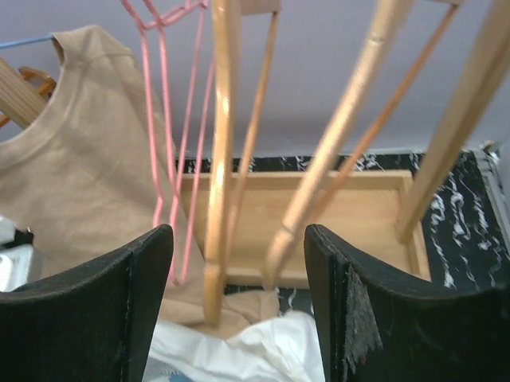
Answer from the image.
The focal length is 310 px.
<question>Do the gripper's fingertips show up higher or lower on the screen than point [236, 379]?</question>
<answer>The gripper's fingertips are higher in the shot.</answer>
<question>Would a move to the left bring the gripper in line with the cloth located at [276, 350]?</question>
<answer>no</answer>
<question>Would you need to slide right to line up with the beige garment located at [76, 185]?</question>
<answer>no</answer>
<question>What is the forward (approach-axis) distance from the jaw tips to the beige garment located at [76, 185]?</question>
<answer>Approximately 19.4 centimeters.</answer>
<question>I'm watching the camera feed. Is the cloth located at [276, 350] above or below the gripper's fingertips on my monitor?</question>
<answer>In the picture, the cloth located at [276, 350] is below the gripper's fingertips.</answer>
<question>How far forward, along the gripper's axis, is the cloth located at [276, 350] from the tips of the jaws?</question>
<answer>4.2 centimeters more.</answer>
